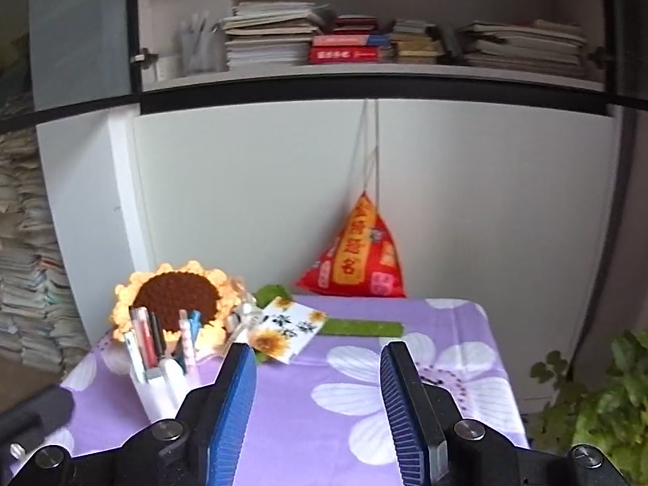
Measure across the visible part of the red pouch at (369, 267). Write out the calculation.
True size ≈ 16.1 cm
Endpoints: (334, 242), (405, 293)
Size in the image = √((405 − 334)² + (293 − 242)²) = 87 px
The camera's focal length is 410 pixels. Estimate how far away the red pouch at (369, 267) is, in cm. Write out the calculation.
Distance from the camera = focal length × true size / size in the image = 410 × 16.1 / 87 = 75.9 cm
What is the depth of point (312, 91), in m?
0.757
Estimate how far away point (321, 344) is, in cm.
55.3
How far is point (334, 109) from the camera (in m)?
0.748
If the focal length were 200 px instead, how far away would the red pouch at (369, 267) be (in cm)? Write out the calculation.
Distance from the camera = focal length × true size / size in the image = 200 × 16.1 / 87 = 37.0 cm
